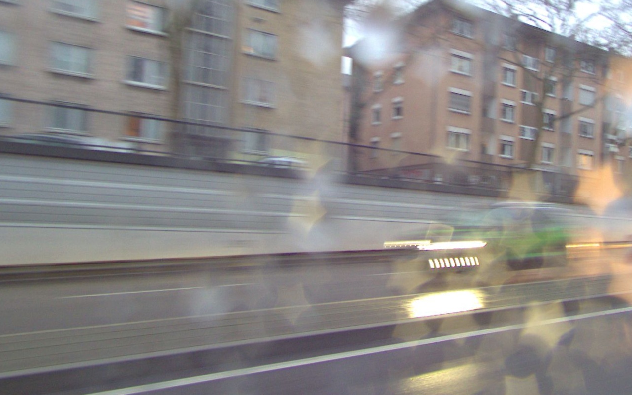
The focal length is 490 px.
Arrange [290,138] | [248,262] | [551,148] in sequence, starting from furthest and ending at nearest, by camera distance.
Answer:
[551,148], [290,138], [248,262]

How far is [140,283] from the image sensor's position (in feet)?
41.1

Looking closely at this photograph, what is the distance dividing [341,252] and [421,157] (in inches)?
883

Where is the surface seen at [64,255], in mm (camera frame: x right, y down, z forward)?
(-5945, 1319, 11952)

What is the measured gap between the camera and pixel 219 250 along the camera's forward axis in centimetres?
1372

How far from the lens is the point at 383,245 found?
16147 millimetres

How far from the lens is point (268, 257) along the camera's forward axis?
13874 millimetres

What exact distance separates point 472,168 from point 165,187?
28.2 metres

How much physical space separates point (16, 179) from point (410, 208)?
1133 centimetres

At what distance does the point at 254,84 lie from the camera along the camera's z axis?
93.7 feet

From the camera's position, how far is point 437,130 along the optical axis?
34.7 m

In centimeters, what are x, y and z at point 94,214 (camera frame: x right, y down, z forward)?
(-539, 40, 1224)

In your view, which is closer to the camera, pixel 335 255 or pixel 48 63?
pixel 335 255

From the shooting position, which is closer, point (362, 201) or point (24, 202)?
point (24, 202)

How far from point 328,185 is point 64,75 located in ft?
53.8

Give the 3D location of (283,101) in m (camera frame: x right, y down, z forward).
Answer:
(-1.94, -5.51, 29.39)

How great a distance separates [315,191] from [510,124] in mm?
28179

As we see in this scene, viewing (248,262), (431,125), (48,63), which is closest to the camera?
(248,262)

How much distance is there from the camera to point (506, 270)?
30.4 ft

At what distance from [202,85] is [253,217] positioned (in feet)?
50.7

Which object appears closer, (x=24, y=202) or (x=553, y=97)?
(x=24, y=202)

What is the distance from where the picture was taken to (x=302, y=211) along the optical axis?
14.9m

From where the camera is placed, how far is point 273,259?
1389cm
